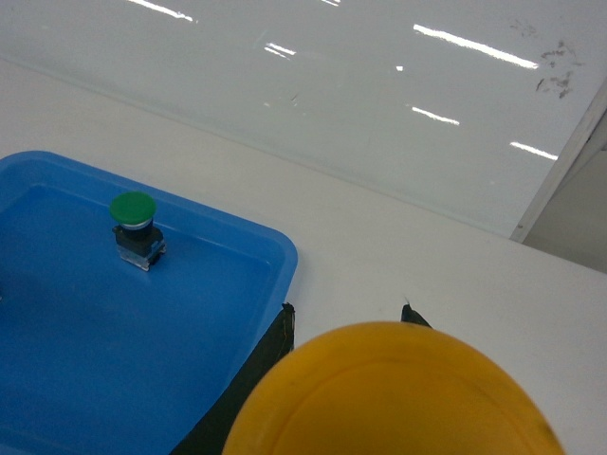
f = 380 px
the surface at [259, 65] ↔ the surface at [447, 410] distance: 51.9 centimeters
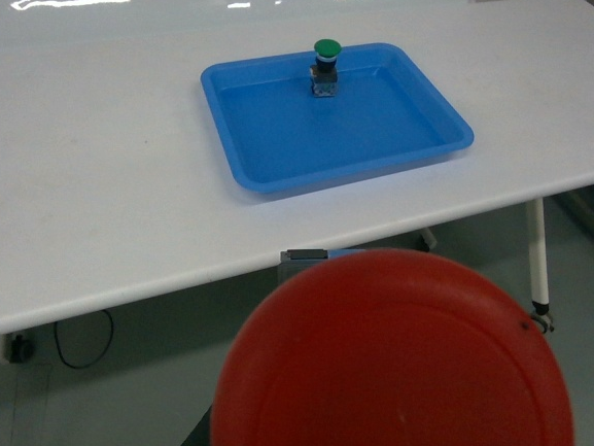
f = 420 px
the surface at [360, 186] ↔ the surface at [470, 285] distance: 45.8 centimeters
